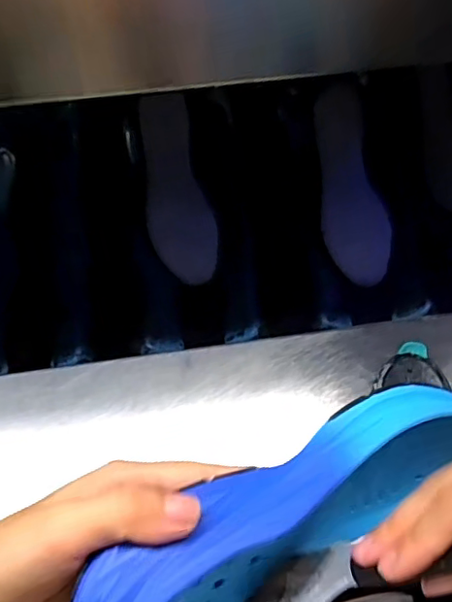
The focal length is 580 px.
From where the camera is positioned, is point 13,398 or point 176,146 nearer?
point 13,398

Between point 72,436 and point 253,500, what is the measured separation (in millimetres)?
358

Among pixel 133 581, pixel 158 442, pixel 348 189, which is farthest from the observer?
pixel 348 189

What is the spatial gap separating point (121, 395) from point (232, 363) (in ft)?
0.370

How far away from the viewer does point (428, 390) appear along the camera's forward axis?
0.283 metres

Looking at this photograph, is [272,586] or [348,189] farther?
[348,189]

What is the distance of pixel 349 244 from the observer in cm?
67.3

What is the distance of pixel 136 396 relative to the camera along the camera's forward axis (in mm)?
567

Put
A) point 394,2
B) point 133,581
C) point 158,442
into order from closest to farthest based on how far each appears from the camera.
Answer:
point 133,581 < point 158,442 < point 394,2

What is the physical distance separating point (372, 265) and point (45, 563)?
54.1 centimetres

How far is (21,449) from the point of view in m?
0.542

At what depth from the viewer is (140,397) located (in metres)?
0.567

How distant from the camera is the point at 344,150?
681mm

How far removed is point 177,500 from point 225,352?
387 millimetres

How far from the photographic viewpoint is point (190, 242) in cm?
67.6

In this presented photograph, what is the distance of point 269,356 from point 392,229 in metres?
0.221

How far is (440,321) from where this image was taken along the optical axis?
0.597 metres

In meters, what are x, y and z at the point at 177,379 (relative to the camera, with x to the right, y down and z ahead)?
(-0.047, 0.079, 0.576)

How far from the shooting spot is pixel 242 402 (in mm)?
559

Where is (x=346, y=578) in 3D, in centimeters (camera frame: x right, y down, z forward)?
(5.2, 12.1, 23.5)

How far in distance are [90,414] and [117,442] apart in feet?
0.134

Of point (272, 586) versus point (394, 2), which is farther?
point (394, 2)

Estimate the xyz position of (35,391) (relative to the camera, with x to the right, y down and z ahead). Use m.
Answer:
(-0.182, 0.089, 0.568)
